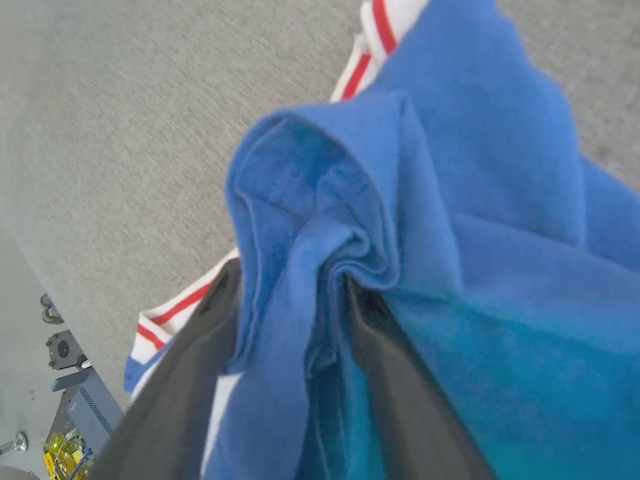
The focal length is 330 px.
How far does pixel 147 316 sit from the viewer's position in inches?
6.00

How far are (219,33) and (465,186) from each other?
0.385 ft

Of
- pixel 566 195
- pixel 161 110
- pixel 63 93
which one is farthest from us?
pixel 63 93

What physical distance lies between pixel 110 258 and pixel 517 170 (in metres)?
0.177

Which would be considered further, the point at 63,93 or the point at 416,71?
the point at 63,93

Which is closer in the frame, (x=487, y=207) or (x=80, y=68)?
(x=487, y=207)

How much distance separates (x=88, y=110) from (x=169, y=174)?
0.070 meters

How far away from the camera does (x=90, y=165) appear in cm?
16.2

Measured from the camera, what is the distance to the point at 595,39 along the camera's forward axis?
10.2cm

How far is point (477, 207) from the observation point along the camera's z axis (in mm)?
106

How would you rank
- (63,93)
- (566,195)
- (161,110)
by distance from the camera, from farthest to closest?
(63,93) > (161,110) > (566,195)

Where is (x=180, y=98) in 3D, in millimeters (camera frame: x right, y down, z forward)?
(-63, -64, 142)

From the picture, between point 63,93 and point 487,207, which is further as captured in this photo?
point 63,93

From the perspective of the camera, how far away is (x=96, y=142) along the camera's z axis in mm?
160

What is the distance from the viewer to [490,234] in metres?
0.101

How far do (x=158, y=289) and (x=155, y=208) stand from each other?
38 millimetres

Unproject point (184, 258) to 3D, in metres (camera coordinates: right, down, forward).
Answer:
(-0.060, 0.008, 0.142)

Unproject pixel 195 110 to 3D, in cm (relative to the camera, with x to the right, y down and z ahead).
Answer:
(-5.5, -5.7, 13.9)

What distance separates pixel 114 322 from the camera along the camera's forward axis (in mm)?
163

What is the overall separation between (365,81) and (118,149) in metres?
0.123

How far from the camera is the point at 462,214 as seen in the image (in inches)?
4.14

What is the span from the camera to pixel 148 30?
149 mm

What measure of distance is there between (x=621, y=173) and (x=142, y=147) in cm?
17.8
